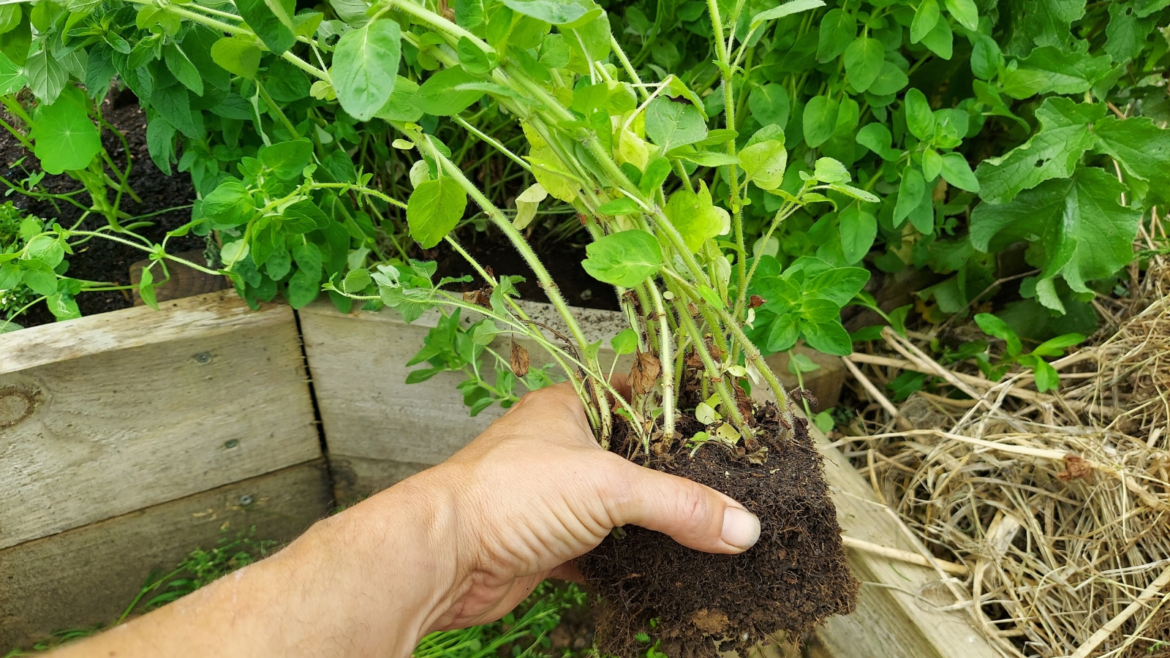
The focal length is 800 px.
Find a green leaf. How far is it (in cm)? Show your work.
Position in the image: (1065, 226)
Opposite edges: (971, 220), (1136, 229)
Size in the image = √((1136 - 971)² + (229 - 220)²) = 165 px
Actual size ≈ 11.4 cm
Distance = focal length × actual size / size in the image = 800 × 11.4 / 165 = 55.3 cm
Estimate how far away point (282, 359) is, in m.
0.642
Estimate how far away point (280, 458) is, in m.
0.696
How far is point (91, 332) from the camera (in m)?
0.582
